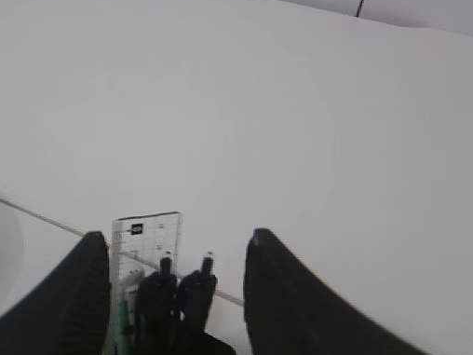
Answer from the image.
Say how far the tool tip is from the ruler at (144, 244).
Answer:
around 2.8in
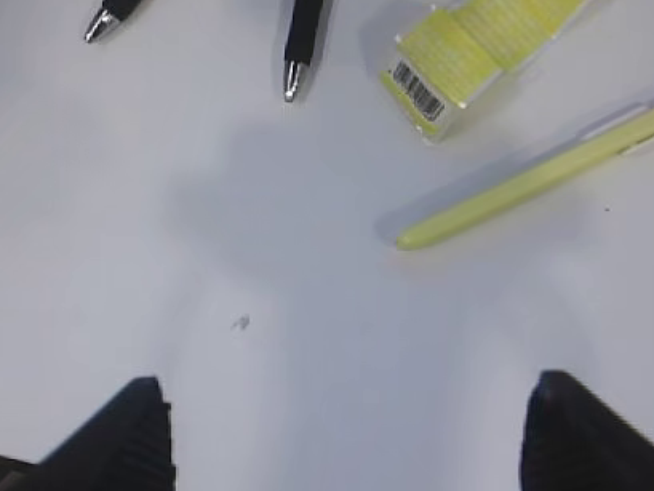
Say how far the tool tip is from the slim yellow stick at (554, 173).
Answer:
around 7.7in
